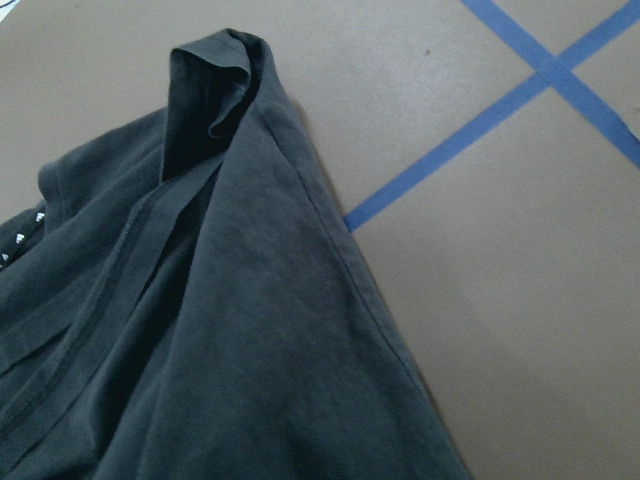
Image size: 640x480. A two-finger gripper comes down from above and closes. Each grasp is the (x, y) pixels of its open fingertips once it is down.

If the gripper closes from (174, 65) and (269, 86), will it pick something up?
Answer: Yes

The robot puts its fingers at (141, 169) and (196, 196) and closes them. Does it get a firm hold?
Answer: No

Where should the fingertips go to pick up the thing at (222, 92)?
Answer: [[166, 107], [225, 125]]

